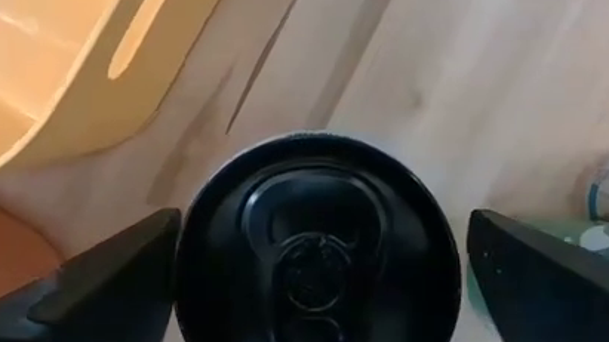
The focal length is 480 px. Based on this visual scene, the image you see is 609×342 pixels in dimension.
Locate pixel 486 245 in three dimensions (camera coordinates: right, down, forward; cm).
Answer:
(3.7, 1.5, 10.1)

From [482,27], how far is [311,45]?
0.284 feet

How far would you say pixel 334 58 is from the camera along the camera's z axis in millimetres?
244

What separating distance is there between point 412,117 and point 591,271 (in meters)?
0.173

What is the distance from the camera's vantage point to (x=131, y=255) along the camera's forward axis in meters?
0.079

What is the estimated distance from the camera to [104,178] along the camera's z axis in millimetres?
247

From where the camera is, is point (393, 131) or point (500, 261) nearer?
point (500, 261)

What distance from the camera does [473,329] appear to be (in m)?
0.244

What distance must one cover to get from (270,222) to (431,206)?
31mm

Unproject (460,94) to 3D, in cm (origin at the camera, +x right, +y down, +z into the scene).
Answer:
(7.8, -3.9, 24.3)

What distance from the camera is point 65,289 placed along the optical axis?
0.066 m

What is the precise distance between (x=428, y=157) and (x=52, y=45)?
8.02 inches

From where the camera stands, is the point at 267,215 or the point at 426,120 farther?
the point at 426,120

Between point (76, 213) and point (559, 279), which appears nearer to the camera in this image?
point (559, 279)

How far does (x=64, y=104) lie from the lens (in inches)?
5.21

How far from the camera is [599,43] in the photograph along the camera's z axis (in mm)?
241

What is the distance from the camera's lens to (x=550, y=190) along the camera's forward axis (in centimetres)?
24.2
